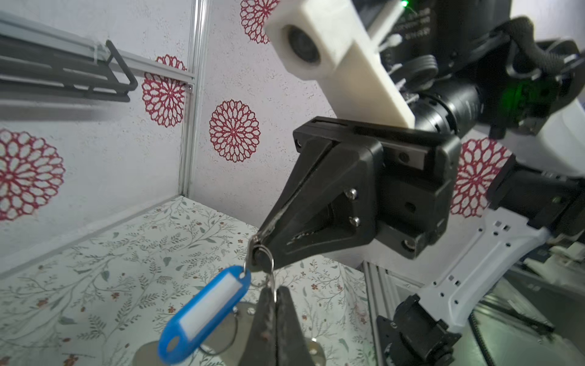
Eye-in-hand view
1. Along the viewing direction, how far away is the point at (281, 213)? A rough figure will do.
about 5 in
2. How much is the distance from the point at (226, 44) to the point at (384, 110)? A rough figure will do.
about 28 in
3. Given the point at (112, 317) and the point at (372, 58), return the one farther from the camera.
the point at (112, 317)
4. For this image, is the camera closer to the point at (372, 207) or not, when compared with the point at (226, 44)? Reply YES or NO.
YES
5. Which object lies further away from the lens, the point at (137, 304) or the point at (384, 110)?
the point at (137, 304)
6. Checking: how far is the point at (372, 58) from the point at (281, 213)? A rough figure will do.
about 3 in
